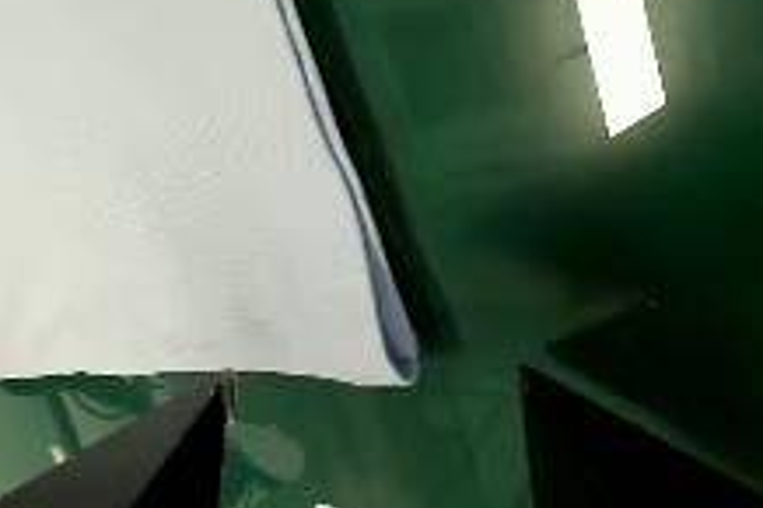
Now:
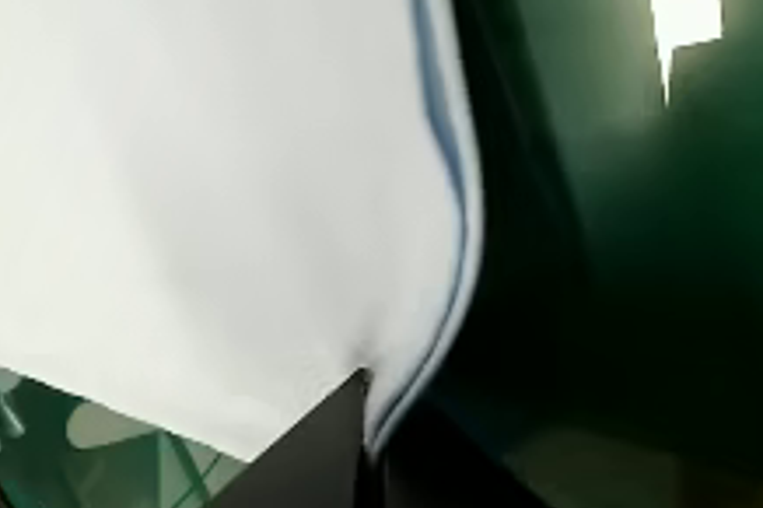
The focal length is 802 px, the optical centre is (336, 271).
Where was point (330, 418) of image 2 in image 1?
on the gripper
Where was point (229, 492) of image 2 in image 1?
on the gripper
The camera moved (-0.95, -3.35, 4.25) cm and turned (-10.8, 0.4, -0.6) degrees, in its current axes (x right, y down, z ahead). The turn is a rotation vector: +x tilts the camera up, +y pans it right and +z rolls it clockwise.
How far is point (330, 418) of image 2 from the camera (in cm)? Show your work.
Match in image 1: it moves with the camera, so can't triangulate
Estimated depth ≈ 13.9 cm
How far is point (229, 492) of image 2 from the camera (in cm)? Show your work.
Match in image 1: it moves with the camera, so can't triangulate
Estimated depth ≈ 11.0 cm
